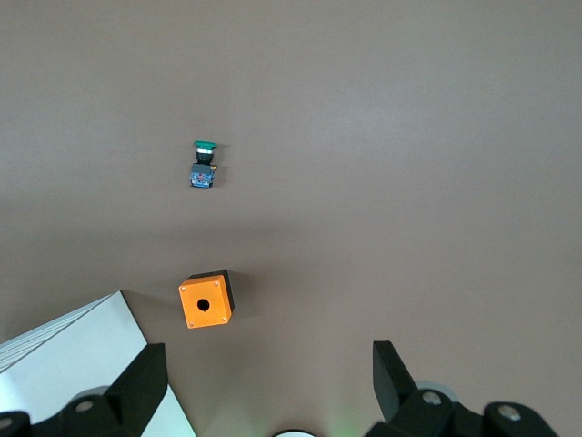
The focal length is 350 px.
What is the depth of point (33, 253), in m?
0.658
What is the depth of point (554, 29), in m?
0.564
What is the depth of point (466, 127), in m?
0.594
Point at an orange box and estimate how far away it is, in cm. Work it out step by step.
Position in the image: (205, 293)
Edges: (201, 274), (212, 325)
Span in pixels = sqrt((212 - 201)**2 + (325 - 274)**2) = 52 px
Actual span ~ 8.9 cm
Depth = focal length * actual span / span in pixels = 350 * 8.9 / 52 = 59.9 cm
